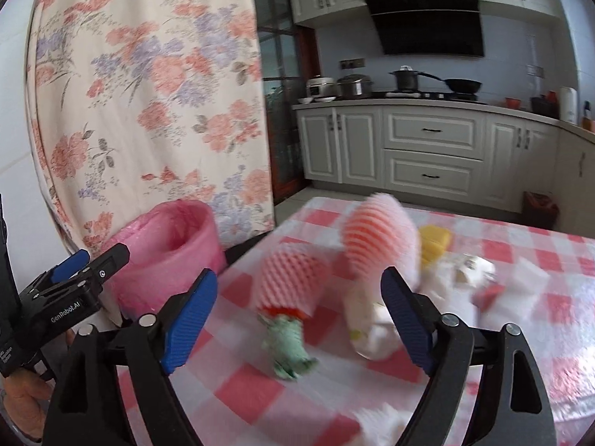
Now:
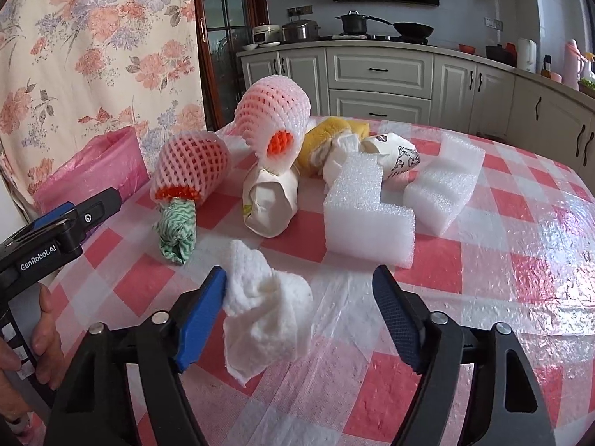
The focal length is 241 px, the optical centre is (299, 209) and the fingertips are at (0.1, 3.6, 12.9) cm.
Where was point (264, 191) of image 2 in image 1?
[379, 329]
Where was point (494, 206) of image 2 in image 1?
[546, 314]
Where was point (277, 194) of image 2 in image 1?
[389, 329]
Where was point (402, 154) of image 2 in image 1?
[485, 280]
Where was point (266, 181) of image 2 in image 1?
[382, 321]
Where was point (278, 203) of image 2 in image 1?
[388, 336]
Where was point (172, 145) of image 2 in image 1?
[276, 261]
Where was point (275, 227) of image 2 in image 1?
[382, 353]
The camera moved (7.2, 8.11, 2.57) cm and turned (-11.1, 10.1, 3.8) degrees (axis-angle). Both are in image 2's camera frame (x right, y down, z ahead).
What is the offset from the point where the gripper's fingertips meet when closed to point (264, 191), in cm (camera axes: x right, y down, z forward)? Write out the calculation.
In image 1: (379, 329)
Lens distortion: too large to triangulate
Estimated depth ≈ 19.7 cm
Right of the camera = (x - centre x) × depth / focal length = (264 - 299) × 19.7 / 241 = -2.9 cm
Down from the camera = (y - centre y) × depth / focal length = (191 - 209) × 19.7 / 241 = -1.5 cm
From the fingertips = (right, down, depth) - fingertips = (-2.9, -1.5, 19.7) - (0.1, 3.6, 12.9) = (-3.0, -5.1, 6.8) cm
Would the fingertips close on that exact spot? no
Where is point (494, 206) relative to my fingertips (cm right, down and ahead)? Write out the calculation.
In image 1: (546, 314)
Lens distortion: too large to triangulate
Estimated depth ≈ 20.7 cm
Right of the camera ≈ 22.1 cm
Down from the camera ≈ -0.3 cm
From the fingertips = (right, down, depth) - fingertips = (22.1, -0.3, 20.7) - (0.1, 3.6, 12.9) = (22.0, -3.9, 7.8) cm
Would the fingertips close on that exact spot? no
